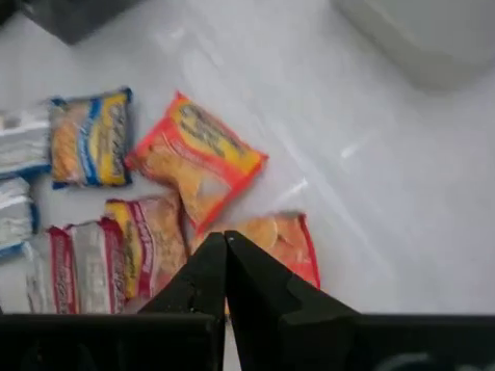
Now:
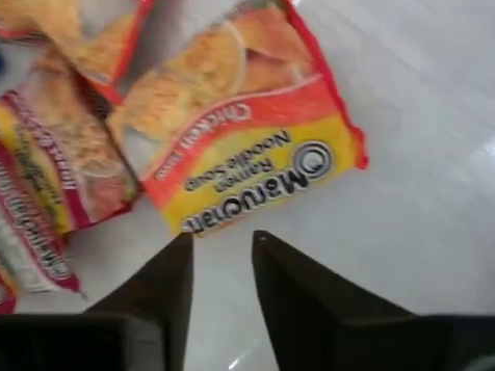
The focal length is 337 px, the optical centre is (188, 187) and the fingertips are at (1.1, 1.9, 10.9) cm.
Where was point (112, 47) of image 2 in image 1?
[208, 207]
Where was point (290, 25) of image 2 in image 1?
[302, 231]
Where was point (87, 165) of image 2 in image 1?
[165, 261]
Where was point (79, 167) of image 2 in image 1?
[159, 261]
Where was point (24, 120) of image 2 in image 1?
[137, 221]
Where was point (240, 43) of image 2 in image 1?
[276, 230]
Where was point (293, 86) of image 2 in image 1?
[296, 261]
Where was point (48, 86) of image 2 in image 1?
[161, 210]
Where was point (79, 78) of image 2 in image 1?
[181, 213]
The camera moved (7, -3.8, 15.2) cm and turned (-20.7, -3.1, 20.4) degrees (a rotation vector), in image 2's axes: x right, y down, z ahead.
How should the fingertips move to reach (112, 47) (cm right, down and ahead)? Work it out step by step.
Match in image 1: (208, 207)
Lens distortion: small
With the camera's turn undone = (208, 207) rotated by (20.7, 3.1, -20.4) degrees = (211, 72)
Parallax in x = 211 - 112 = 99 px
Pixels from centre = 211 - 188 = 23 px
Depth = (focal length * move right - pixels from centre * move ahead) / parallax = (337 * 7 - 23 * 15.2) / 99 = (2359 - 349.6) / 99 = 2009.4 / 99 = 20.3 cm
Right of the camera = (x - centre x) * depth / focal length = (112 - 188) * 20.3 / 337 = -4.6 cm
Down from the camera = (y - centre y) * depth / focal length = (47 - 187) * 20.3 / 337 = -8.4 cm
Offset = (right, down, depth) - fingertips = (-4.6, -8.4, 20.3) - (1.1, 1.9, 10.9) = (-5.7, -10.3, 9.4) cm
Between the fingers? no
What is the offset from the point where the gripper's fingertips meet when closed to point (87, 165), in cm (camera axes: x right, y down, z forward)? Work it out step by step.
Match in image 1: (165, 261)
Lens distortion: small
With the camera's turn undone = (165, 261) rotated by (20.7, 3.1, -20.4) degrees = (189, 140)
Parallax in x = 189 - 87 = 102 px
Pixels from centre = 189 - 188 = 1 px
Depth = (focal length * move right - pixels from centre * move ahead) / parallax = (337 * 7 - 1 * 15.2) / 102 = (2359 - 15.2) / 102 = 2343.8 / 102 = 23.0 cm
Right of the camera = (x - centre x) * depth / focal length = (87 - 188) * 23.0 / 337 = -6.9 cm
Down from the camera = (y - centre y) * depth / focal length = (165 - 187) * 23.0 / 337 = -1.5 cm
Offset = (right, down, depth) - fingertips = (-6.9, -1.5, 23.0) - (1.1, 1.9, 10.9) = (-8.0, -3.4, 12.1) cm
Between the fingers? no
